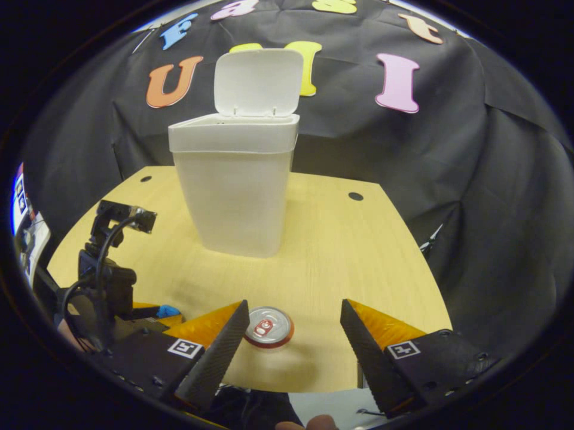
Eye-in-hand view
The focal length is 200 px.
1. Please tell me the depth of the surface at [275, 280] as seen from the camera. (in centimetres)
about 34.6 cm
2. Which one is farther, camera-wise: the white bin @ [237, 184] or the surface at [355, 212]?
the surface at [355, 212]
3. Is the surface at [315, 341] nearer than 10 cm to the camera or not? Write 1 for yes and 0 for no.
0
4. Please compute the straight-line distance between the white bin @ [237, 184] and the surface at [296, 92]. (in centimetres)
about 25.9 cm
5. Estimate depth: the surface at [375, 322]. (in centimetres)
about 9.6 cm
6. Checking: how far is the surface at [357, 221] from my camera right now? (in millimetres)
about 517 mm
